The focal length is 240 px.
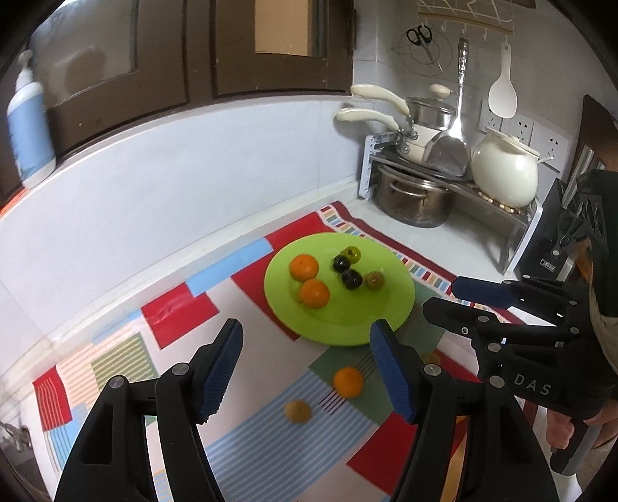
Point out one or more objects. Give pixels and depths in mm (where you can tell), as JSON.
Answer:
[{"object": "steel pot", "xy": [413, 197], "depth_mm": 440}, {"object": "black box", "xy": [548, 251]}, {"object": "cream jar", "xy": [504, 176]}, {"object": "colourful mat", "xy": [174, 316], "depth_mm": 300}, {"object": "yellowish fruit", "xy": [297, 411], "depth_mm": 201}, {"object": "green plate", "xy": [390, 313], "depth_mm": 303}]

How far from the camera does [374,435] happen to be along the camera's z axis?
195mm

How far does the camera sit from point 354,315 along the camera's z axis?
31.0cm

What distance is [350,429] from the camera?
20.2cm

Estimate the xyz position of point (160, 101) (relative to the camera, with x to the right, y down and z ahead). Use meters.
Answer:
(-0.212, -0.232, 0.235)

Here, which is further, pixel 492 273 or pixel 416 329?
pixel 492 273

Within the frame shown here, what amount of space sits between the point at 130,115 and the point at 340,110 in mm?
360

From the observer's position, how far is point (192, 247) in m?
0.338

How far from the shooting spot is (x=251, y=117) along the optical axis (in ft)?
0.972

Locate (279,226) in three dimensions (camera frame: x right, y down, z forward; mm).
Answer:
(-50, -66, 431)

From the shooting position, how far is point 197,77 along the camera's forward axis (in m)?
0.250

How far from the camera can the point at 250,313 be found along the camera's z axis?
31.8cm

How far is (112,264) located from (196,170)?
0.586 feet

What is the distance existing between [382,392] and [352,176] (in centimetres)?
47.3

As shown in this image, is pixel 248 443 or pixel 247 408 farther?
pixel 247 408

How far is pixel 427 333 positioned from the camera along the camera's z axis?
0.949 feet

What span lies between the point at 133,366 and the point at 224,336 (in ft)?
0.870
